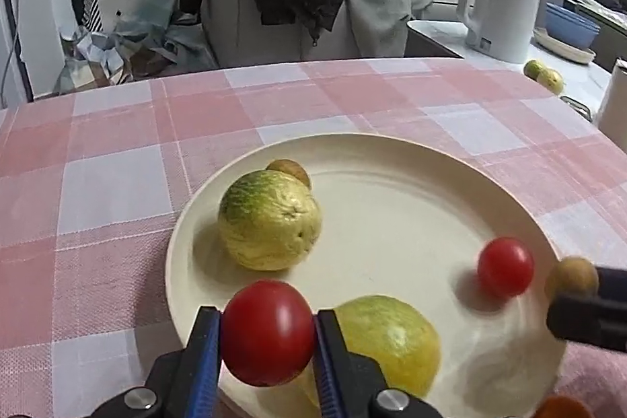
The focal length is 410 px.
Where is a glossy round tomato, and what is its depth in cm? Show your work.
Position in the image: (268, 342)
Edge pixels: (221, 333), (315, 333)
Apparent span = 315 − 221 = 94 px
Actual span ≈ 2.7 cm
Distance = focal length × actual span ÷ apparent span = 410 × 2.7 ÷ 94 = 11.8 cm
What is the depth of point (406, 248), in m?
0.22
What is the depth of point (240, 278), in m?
0.20
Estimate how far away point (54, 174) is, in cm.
27.0
